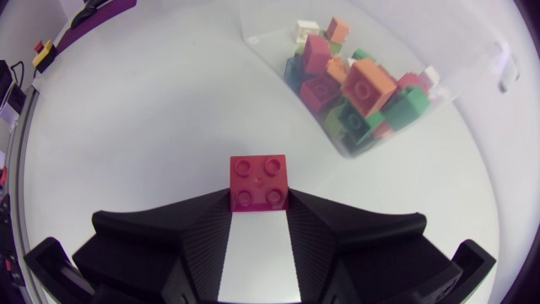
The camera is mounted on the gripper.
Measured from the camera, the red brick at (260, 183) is 0.10 metres away.
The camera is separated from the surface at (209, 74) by 0.22 metres.
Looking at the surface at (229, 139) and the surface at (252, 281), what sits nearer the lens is the surface at (252, 281).
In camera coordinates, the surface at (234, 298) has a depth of 0.12 metres.
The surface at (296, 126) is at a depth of 0.20 metres.
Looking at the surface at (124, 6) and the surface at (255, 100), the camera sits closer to the surface at (255, 100).
